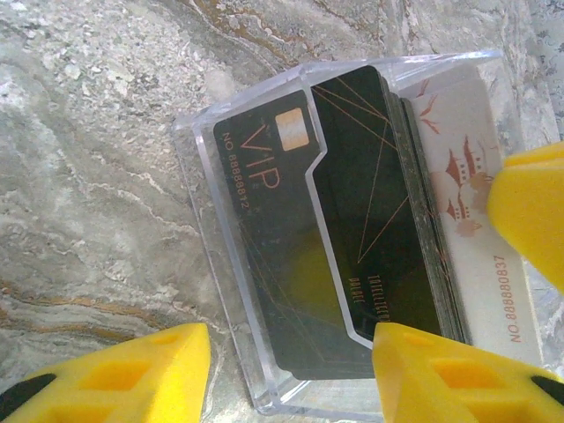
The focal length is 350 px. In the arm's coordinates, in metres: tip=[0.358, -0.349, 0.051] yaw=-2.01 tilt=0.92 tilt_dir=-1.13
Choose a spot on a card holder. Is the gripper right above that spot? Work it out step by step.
Card holder: pixel (221, 264)
Going straight down, the gripper lands at: (230, 330)
Gap right in the image ~ -0.004 m
Gap up in the image ~ 0.022 m
Image right, in the arm's axes = (cos(yaw), sin(yaw)) = (cos(-2.01), sin(-2.01)) = (-0.425, -0.905)
Image up, in the arm's axes = (-sin(yaw), cos(yaw)) = (0.905, -0.425)
Move = gap right * image right + gap up * image up = -0.004 * (-0.425, -0.905) + 0.022 * (0.905, -0.425) = (0.022, -0.006) m
Target = tip + move = (0.358, -0.349) + (0.022, -0.006) = (0.380, -0.355) m
Distance to move = sqrt(0.022**2 + (-0.006)**2) = 0.023 m
Lined up (within 0.02 m)? 0.023 >= 0.02, so no
